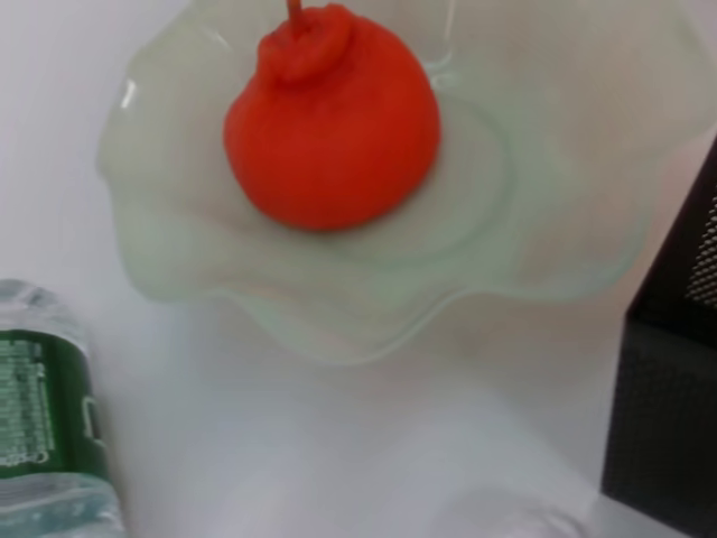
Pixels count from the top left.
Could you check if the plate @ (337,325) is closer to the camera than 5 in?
No.
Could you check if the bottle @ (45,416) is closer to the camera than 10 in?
Yes.
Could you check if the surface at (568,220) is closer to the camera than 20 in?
Yes.
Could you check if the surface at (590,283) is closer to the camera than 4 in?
No.
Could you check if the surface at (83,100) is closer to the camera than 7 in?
No.
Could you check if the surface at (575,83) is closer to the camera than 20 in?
Yes.
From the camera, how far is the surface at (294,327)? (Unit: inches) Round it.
10 in.
